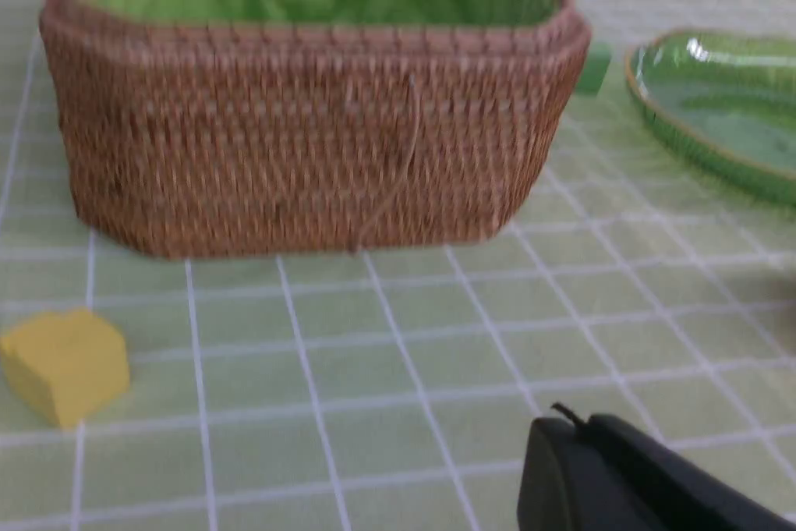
Jaw opening for the yellow foam cube? Reply in plain English.
To fit around the yellow foam cube, the fingers should spread 4.7 cm.
distance from the yellow foam cube seen at (x=63, y=352) to the basket seen at (x=270, y=139)? Reply in plain English.
Between the yellow foam cube seen at (x=63, y=352) and the basket seen at (x=270, y=139), the distance is 13.4 cm.
From where this photo was taken, how far away is the yellow foam cube? Reply in plain English.
The yellow foam cube lies at roughly 26.7 cm from the camera.
I'd like the distance from the camera to the basket. Reply in plain English.
The depth of the basket is 32.5 cm.
